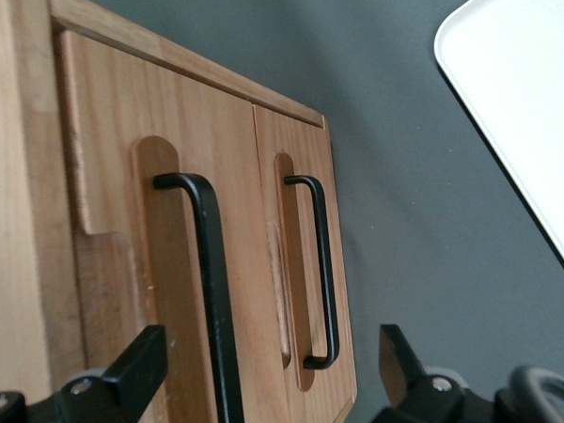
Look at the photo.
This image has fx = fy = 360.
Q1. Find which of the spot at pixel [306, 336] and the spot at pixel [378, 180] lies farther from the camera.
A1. The spot at pixel [378, 180]

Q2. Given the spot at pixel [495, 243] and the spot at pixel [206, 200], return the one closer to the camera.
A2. The spot at pixel [206, 200]

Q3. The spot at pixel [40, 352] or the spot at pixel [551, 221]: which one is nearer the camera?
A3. The spot at pixel [40, 352]

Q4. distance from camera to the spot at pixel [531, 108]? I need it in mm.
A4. Approximately 334 millimetres

